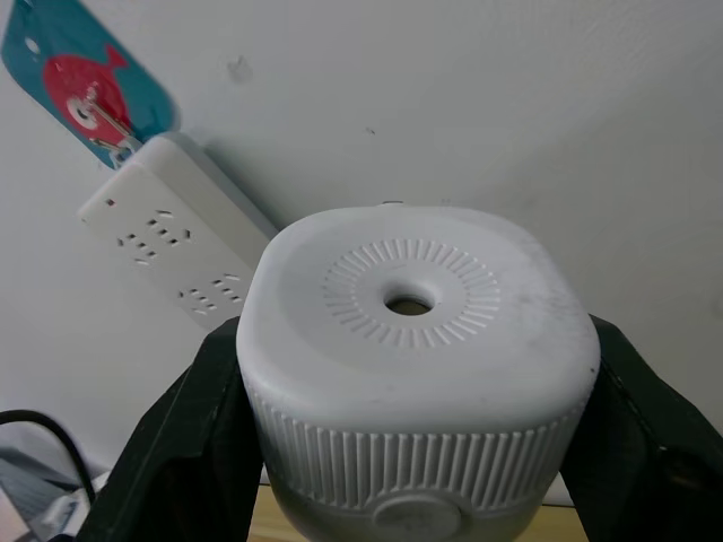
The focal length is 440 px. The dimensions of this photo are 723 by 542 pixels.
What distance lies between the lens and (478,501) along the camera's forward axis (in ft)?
0.21

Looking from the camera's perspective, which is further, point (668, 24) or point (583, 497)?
point (668, 24)

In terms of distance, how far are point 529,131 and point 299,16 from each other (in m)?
0.09

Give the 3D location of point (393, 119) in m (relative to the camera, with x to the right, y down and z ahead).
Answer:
(0.012, -0.061, 0.174)

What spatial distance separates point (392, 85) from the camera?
0.17m

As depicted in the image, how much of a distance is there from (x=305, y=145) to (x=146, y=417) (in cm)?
15.3

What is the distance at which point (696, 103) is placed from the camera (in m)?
0.14

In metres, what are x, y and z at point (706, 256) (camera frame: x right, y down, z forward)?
(0.137, -0.007, 0.174)

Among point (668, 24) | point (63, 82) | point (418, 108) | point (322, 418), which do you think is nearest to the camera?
point (322, 418)

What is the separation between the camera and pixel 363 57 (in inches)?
6.37

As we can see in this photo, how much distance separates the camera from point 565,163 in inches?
6.55

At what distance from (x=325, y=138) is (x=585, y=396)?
0.15 m

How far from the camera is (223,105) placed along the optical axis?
0.19 metres

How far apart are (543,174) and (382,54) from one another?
0.08m

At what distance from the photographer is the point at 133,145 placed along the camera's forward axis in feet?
0.70

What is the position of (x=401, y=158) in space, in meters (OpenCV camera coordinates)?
(0.016, -0.048, 0.185)

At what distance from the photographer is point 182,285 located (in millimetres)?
221

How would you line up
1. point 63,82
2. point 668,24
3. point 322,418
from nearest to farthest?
point 322,418 < point 668,24 < point 63,82

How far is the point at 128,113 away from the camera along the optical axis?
0.20m

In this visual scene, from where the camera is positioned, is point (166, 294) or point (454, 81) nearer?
point (454, 81)

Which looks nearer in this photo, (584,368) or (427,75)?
(584,368)

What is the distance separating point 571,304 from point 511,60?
11.2cm

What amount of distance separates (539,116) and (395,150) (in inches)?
2.22
